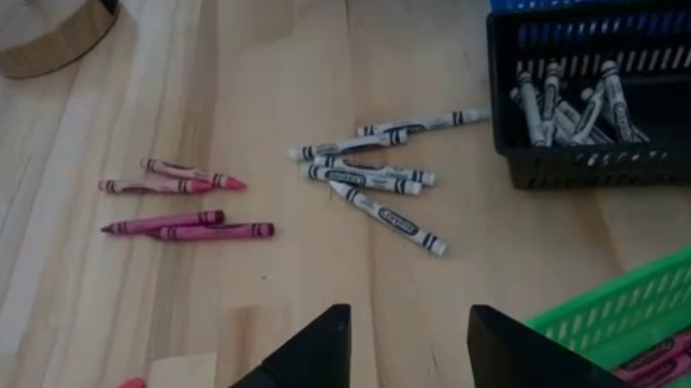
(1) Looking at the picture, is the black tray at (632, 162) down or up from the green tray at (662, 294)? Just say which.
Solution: up
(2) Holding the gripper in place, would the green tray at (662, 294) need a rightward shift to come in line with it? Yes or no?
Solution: no
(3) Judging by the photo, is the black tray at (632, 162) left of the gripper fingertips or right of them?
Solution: right
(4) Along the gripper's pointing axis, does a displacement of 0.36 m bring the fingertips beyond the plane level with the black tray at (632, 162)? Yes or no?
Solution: yes
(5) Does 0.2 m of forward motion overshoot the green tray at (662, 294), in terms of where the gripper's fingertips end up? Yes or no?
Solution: yes
